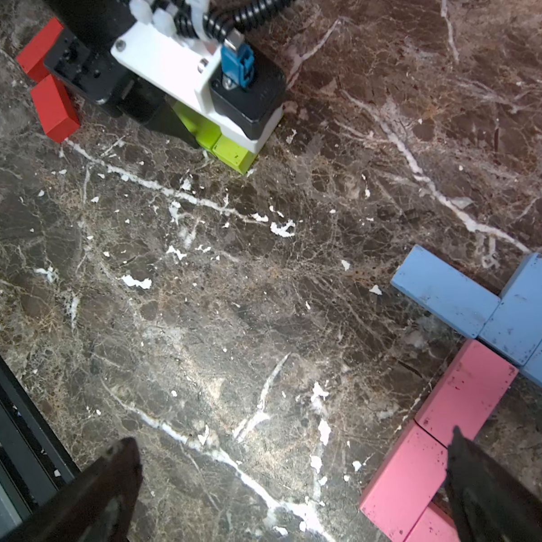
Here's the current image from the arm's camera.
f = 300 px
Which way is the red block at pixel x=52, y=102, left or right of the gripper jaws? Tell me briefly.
Left, I think.

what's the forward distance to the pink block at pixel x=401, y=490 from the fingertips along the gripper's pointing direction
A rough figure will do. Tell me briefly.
5 centimetres forward.

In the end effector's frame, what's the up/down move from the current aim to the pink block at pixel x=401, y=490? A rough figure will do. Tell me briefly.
10 centimetres down relative to the gripper axis.

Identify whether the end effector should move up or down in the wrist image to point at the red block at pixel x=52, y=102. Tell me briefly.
Up, in the image.

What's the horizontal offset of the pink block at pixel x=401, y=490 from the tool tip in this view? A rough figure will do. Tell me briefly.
My estimate is 7 centimetres right.

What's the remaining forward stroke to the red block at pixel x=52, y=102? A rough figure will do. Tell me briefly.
Still 28 centimetres.

